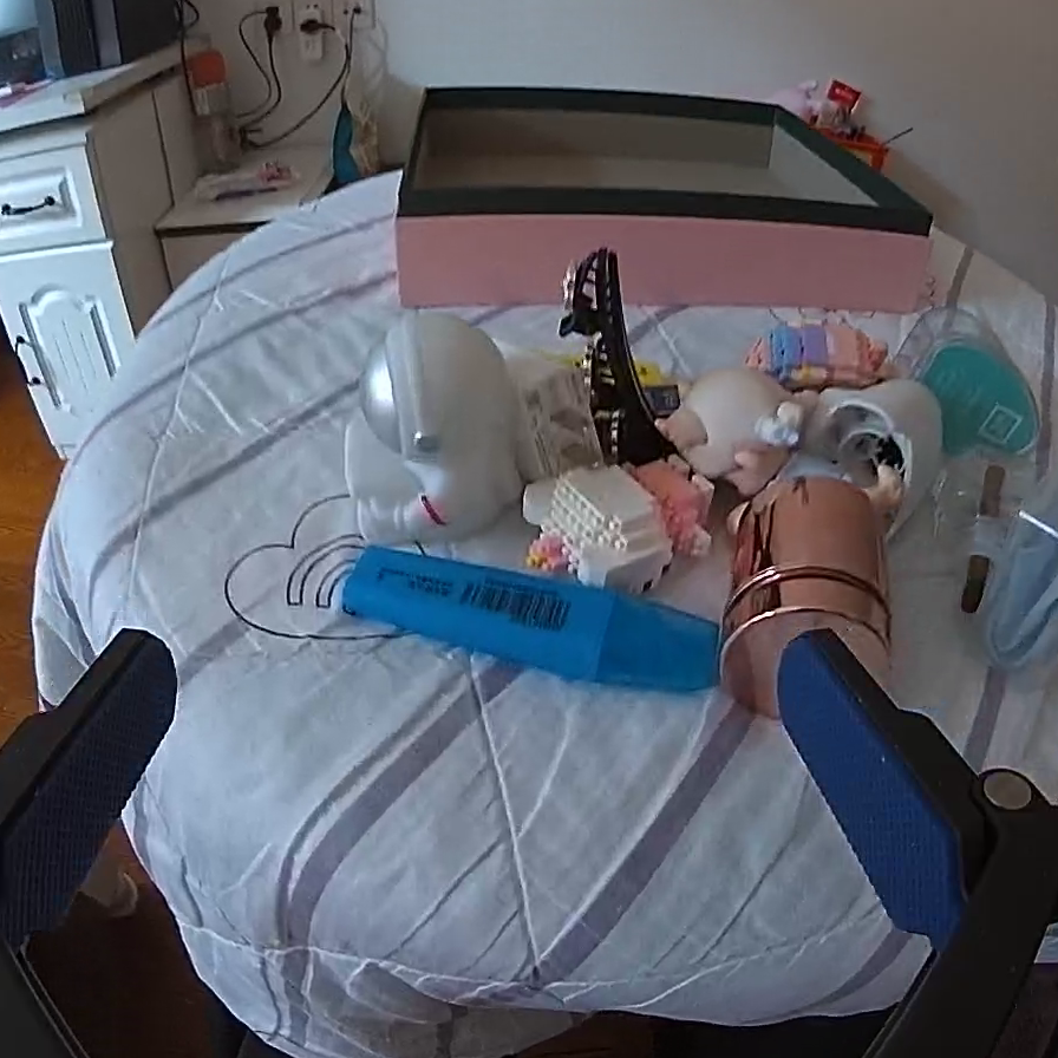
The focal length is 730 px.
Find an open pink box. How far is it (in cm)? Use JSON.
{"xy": [660, 237], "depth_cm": 33.0}
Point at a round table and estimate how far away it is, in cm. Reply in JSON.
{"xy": [488, 829], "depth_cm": 15.1}
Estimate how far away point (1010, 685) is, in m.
0.16
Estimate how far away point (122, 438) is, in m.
0.27
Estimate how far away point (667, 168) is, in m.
0.52
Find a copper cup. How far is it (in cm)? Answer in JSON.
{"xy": [814, 580], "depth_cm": 16.0}
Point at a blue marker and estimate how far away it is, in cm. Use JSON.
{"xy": [535, 618], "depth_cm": 18.5}
